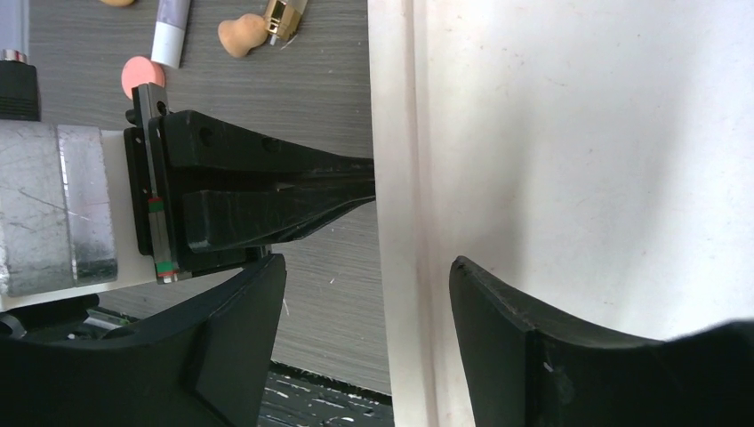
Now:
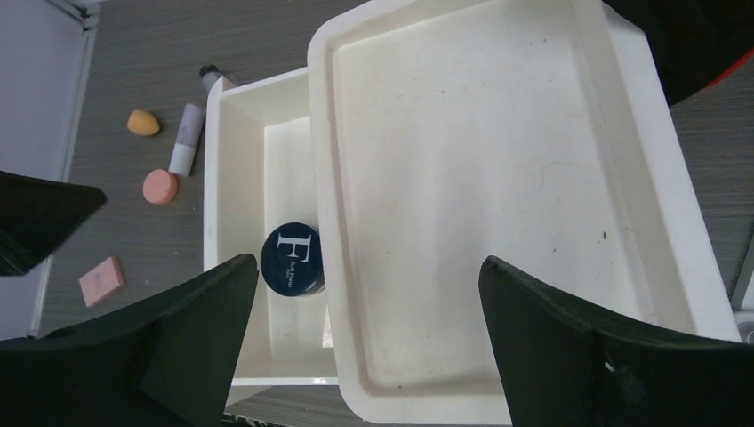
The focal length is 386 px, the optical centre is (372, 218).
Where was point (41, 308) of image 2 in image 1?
hidden
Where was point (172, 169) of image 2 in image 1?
[156, 57]
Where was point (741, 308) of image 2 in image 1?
out of view
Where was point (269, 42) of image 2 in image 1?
out of view
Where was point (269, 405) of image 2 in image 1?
[284, 346]
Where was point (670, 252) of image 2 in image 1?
out of view
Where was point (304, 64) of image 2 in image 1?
out of view
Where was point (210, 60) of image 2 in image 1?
out of view
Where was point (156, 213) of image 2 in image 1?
hidden
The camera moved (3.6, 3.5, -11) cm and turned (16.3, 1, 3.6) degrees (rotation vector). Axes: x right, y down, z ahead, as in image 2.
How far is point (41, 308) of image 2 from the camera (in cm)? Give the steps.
Same point in image 1: hidden, so can't triangulate
Depth ≈ 65.9 cm
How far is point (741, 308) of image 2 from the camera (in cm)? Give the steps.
Same point in image 1: out of view, so can't triangulate
Depth ≈ 36.8 cm
